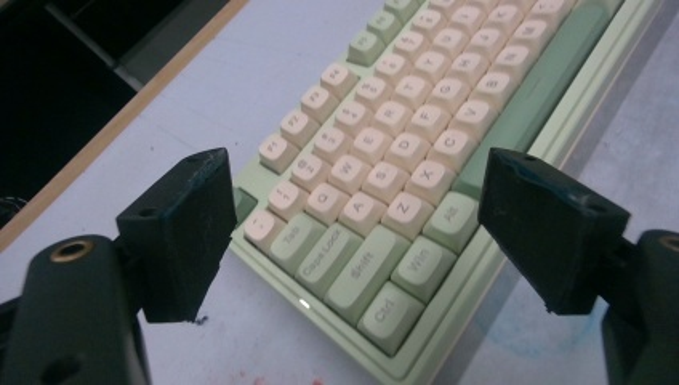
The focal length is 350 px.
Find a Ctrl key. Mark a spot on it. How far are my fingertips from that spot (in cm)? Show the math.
Where the fingertips would meet: pixel (355, 177), depth: about 10.8 cm
Ctrl key: pixel (393, 313), depth: about 12.9 cm
Ahead = object depth - fingertip depth = 12.9 - 10.8 = 2.1 cm
Right of the fingertips: about 1.5 cm
Down from the fingertips: about 5.0 cm
Total distance = sqrt(ahead^2 + right^2 + down^2) = sqrt(2.1^2 + 1.5^2 + 5.0^2) = 5.6 cm
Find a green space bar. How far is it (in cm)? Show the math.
Pixel: (514, 130)
Edge pixels: (518, 90), (550, 112)
Apparent size = sqrt((550 - 518)^2 + (112 - 90)^2) = 39 px
Real size: about 1.7 cm
Depth = focal length * real size / apparent size = 350 * 1.7 / 39 = 15.3 cm
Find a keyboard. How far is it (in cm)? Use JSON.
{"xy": [463, 76], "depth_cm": 17.6}
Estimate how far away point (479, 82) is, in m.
0.168
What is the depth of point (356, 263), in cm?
14.5
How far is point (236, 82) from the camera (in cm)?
32.2
